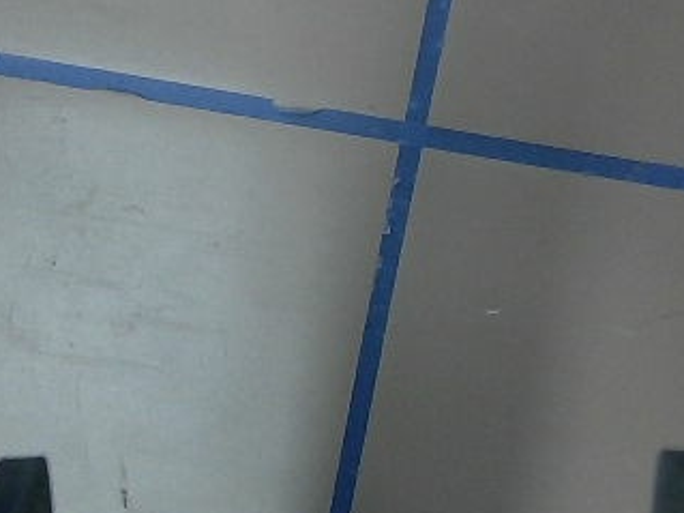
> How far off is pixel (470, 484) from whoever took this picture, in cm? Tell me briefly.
Along the camera's viewing axis, pixel (470, 484) is 48 centimeters out.
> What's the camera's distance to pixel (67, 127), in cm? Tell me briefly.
The camera sees pixel (67, 127) at a depth of 44 centimeters.
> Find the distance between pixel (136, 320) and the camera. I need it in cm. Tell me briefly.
Along the camera's viewing axis, pixel (136, 320) is 46 centimeters out.
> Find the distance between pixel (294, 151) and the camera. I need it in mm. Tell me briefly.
Pixel (294, 151) sits 446 millimeters from the camera.
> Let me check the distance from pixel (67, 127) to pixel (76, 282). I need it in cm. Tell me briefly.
Pixel (67, 127) and pixel (76, 282) are 7 centimeters apart.
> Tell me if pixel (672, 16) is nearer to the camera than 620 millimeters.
Yes
